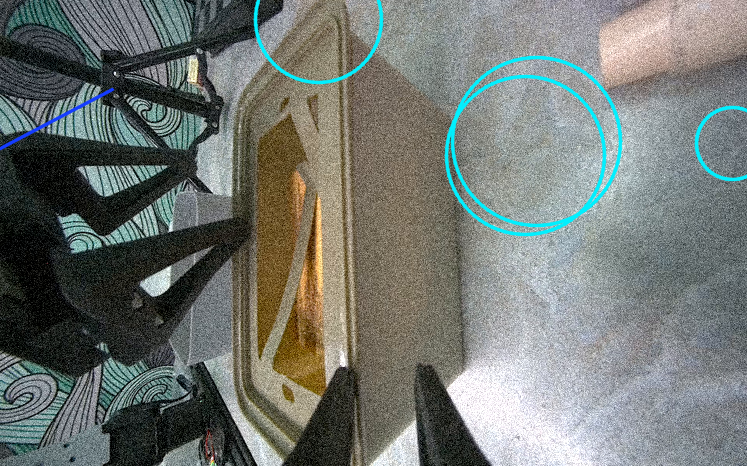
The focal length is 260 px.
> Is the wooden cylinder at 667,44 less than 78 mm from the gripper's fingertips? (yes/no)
No.
